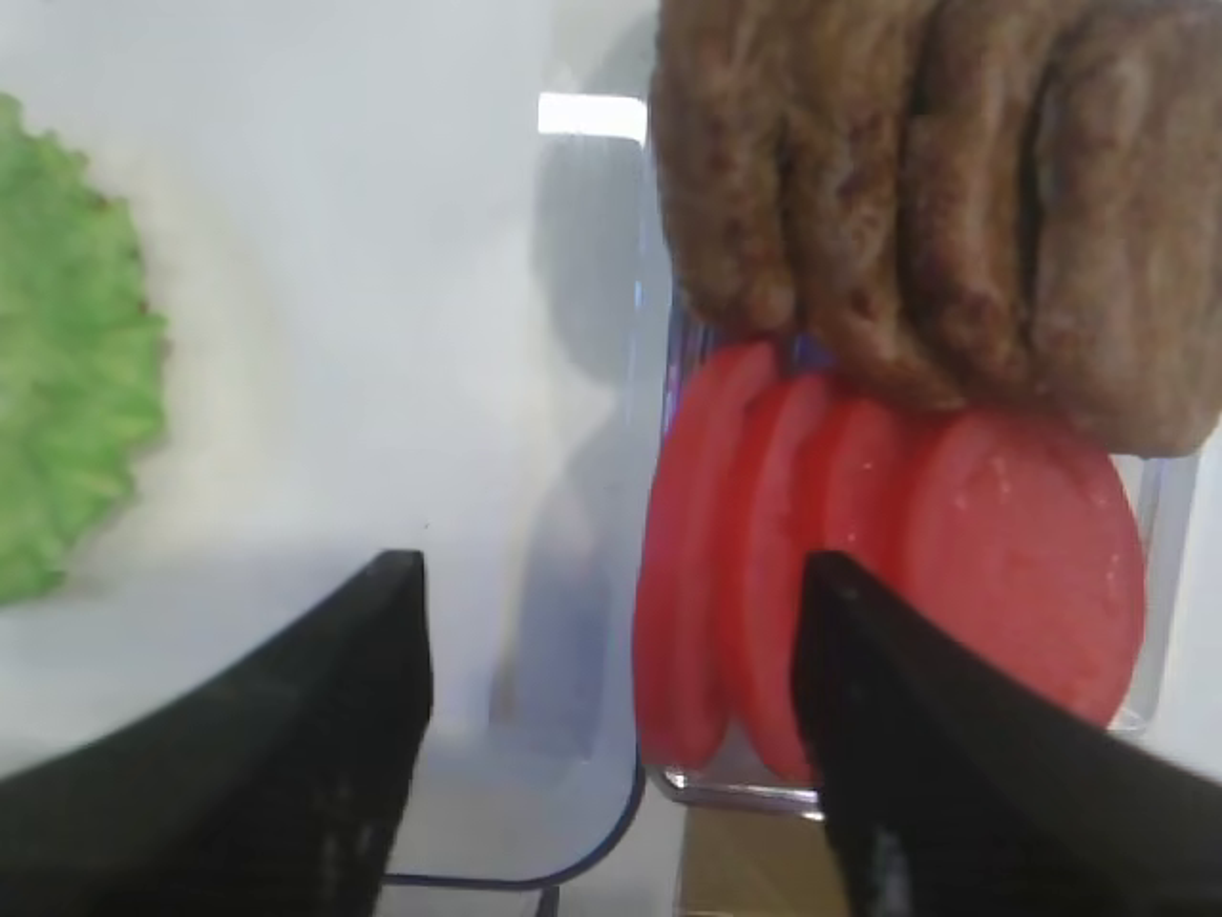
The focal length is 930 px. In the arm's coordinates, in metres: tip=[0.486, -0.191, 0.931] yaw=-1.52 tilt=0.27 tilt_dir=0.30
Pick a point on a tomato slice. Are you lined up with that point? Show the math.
Tomato slice: at (680, 702)
Going straight down, the gripper lands at: (624, 565)
Gap right in the image ≈ 0.010 m
Gap up in the image ≈ -0.025 m
Image right, in the arm's axes = (cos(yaw), sin(yaw)) = (cos(-1.52), sin(-1.52)) = (0.051, -0.999)
Image up, in the arm's axes = (-sin(yaw), cos(yaw)) = (0.999, 0.051)
Move = gap right × image right + gap up × image up = 0.010 × (0.051, -0.999) + (-0.025) × (0.999, 0.051) = (-0.024, -0.011) m
Goal = tip + move = (0.486, -0.191) + (-0.024, -0.011) = (0.462, -0.202) m
Distance to move = √((-0.024)² + (-0.011)²) = 0.026 m
Lined up (within 0.02 m)? 0.026 ≥ 0.02, so no
